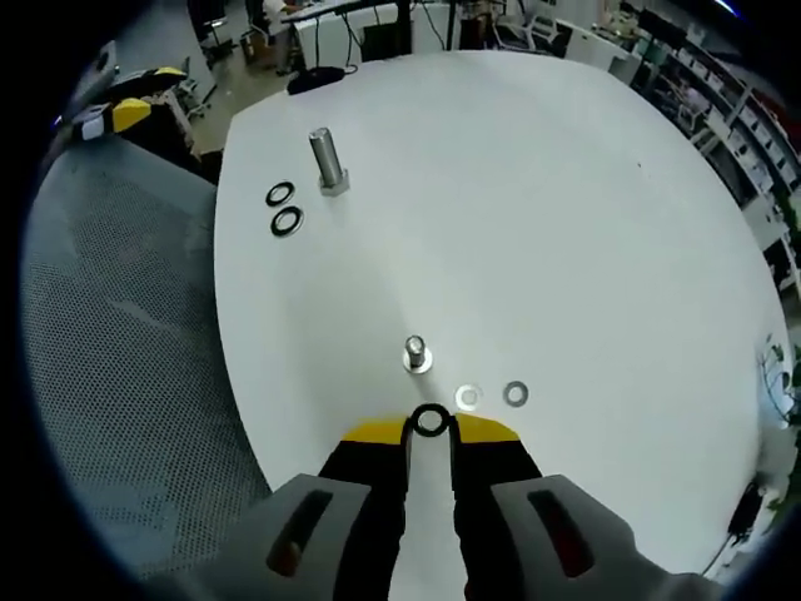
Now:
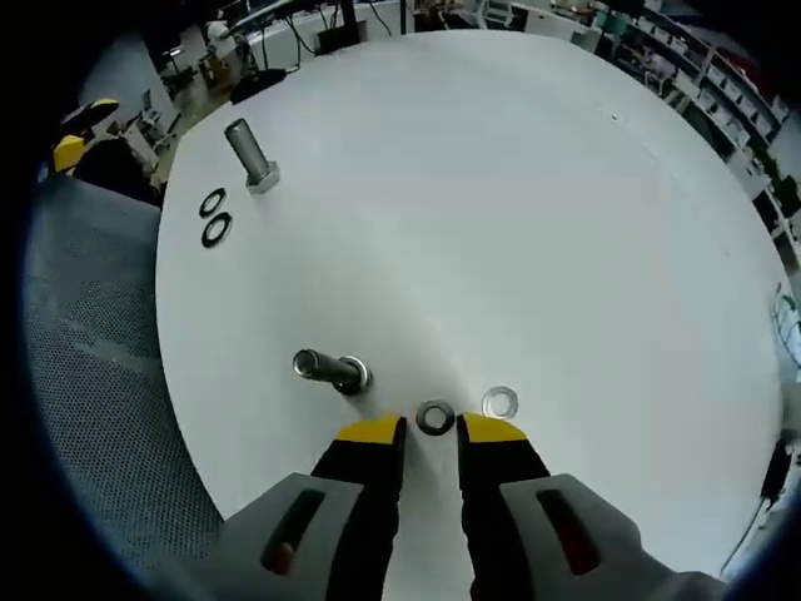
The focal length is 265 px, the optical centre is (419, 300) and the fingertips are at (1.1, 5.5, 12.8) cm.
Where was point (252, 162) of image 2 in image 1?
[329, 168]
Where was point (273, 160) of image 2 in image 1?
[345, 168]
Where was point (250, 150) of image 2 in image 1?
[329, 158]
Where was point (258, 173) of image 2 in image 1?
[332, 178]
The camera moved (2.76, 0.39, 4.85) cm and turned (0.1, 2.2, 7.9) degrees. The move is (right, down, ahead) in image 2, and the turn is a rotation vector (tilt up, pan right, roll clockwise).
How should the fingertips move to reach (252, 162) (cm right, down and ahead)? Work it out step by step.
Match in image 1: (329, 168)
Lens distortion: too large to triangulate
Estimated depth ≈ 16.0 cm
Right of the camera ≈ -13.4 cm
Down from the camera ≈ -11.1 cm
Offset = (right, down, depth) - fingertips = (-13.4, -11.1, 16.0) - (1.1, 5.5, 12.8) = (-14.5, -16.6, 3.2) cm
Between the fingers? no
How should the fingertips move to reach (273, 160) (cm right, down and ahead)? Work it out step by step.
Match in image 1: (345, 168)
Lens distortion: too large to triangulate
Estimated depth ≈ 18.5 cm
Right of the camera ≈ -12.9 cm
Down from the camera ≈ -12.3 cm
Offset = (right, down, depth) - fingertips = (-12.9, -12.3, 18.5) - (1.1, 5.5, 12.8) = (-14.0, -17.8, 5.7) cm
Between the fingers? no
